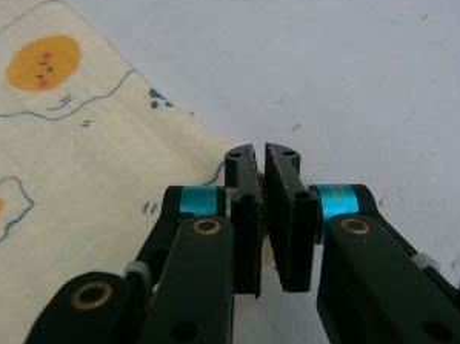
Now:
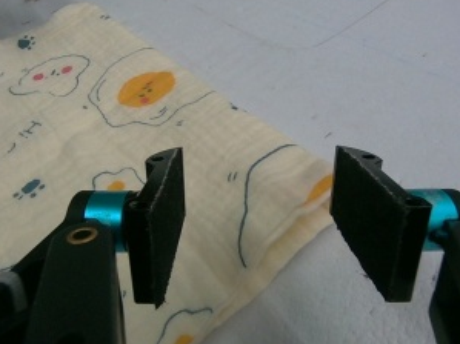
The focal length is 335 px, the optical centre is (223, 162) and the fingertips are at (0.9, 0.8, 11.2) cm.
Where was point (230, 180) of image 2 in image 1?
[146, 212]
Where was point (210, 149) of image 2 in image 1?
[122, 164]
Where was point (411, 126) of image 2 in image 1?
[402, 118]
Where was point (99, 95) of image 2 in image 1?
out of view
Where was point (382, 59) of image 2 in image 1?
[371, 19]
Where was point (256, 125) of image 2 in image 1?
[187, 128]
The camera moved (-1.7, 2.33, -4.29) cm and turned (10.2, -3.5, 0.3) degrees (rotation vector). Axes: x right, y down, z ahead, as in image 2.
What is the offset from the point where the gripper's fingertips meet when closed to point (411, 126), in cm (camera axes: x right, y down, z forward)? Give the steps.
Same point in image 1: (402, 118)
Lens distortion: small
Without the rotation = (402, 118) rotated by (-10.2, 3.5, -0.3) degrees = (428, 176)
Shift in y = 176 − 126 = 50 px
Pixels from centre = 176 − 162 = 14 px
Depth = (focal length × move down − pixels from centre × move ahead) / shift = (335 × 2.33 − 14 × (-4.29)) / 50 = (780.55 − (-60.06)) / 50 = 840.61 / 50 = 16.8 cm
Right of the camera = (x − centre x) × depth / focal length = (411 − 223) × 16.8 / 335 = 9.4 cm
Down from the camera = (y − centre y) × depth / focal length = (126 − 162) × 16.8 / 335 = -1.8 cm
From the fingertips = (right, down, depth) − fingertips = (9.4, -1.8, 16.8) − (0.9, 0.8, 11.2) = (8.5, -2.6, 5.6) cm
Is that point where the fingertips would close? no
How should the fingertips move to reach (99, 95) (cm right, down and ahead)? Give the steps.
Same point in image 1: out of view, so can't triangulate
Depth by eye ≈ 22.7 cm
Right of the camera = (x − centre x) × depth / focal length = (99 − 223) × 22.7 / 335 = -8.4 cm
Down from the camera = (y − centre y) × depth / focal length = (95 − 162) × 22.7 / 335 = -4.5 cm
From the fingertips = (right, down, depth) − fingertips = (-8.4, -4.5, 22.7) − (0.9, 0.8, 11.2) = (-9.3, -5.3, 11.5) cm
Is that point where the fingertips would close? no
